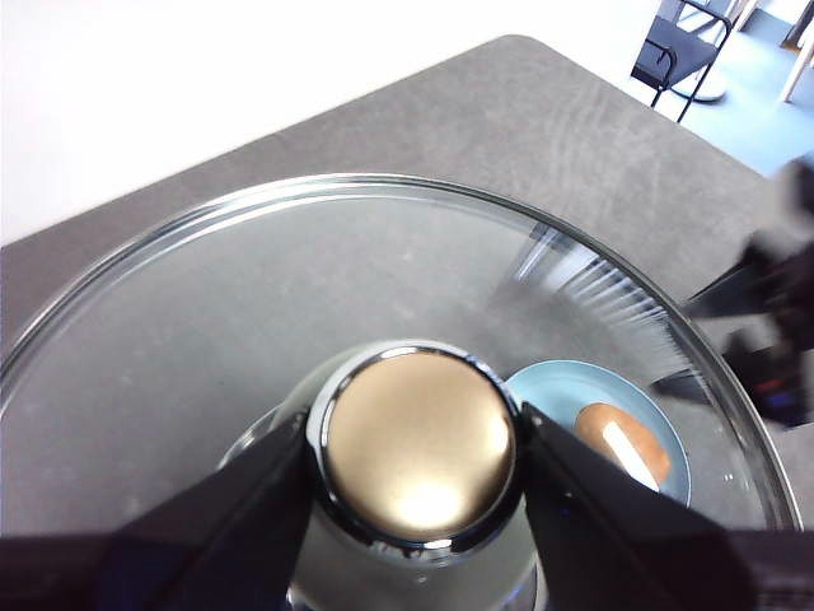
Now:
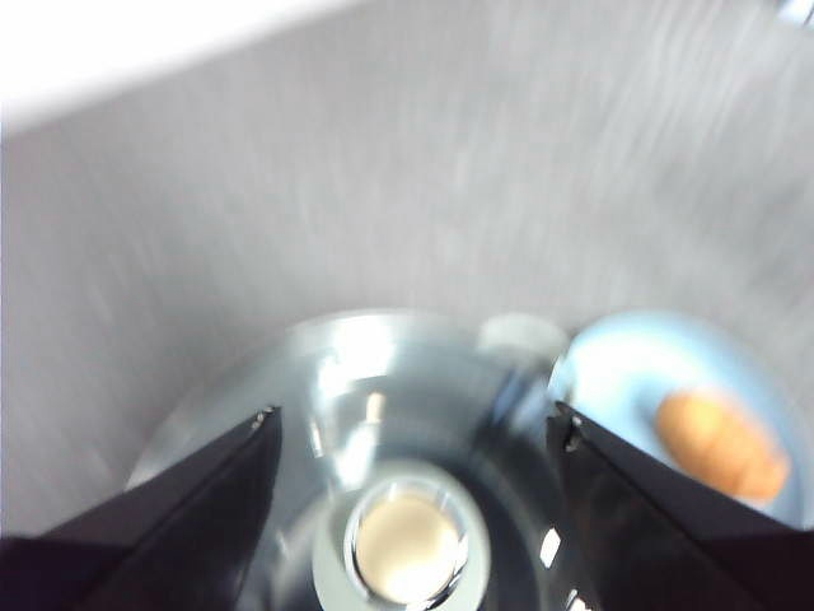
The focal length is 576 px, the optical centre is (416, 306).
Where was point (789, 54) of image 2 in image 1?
[656, 150]
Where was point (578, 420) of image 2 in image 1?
on the gripper
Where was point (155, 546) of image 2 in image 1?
on the gripper
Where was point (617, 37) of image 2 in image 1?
[523, 145]
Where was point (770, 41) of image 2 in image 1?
[641, 141]
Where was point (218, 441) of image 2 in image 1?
on the gripper
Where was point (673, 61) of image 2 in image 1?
[567, 162]
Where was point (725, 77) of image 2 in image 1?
[608, 171]
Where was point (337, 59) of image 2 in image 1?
hidden
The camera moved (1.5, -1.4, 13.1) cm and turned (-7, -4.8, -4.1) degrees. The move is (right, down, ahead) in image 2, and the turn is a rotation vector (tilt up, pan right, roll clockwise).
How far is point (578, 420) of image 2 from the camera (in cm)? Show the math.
Same point in image 1: it moves with the camera, so can't triangulate
Depth ≈ 11.7 cm
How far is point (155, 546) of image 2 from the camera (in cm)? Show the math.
Same point in image 1: it moves with the camera, so can't triangulate
Depth ≈ 7.9 cm
